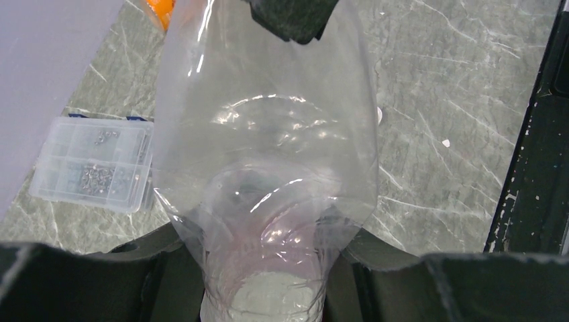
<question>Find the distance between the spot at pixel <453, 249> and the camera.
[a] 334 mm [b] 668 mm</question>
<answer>[a]</answer>
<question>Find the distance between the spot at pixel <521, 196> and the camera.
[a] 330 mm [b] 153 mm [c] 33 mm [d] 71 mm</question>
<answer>[a]</answer>
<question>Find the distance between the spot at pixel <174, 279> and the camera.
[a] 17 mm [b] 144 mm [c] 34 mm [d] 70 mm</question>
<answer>[d]</answer>
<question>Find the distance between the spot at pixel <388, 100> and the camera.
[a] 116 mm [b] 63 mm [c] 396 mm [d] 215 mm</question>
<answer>[c]</answer>
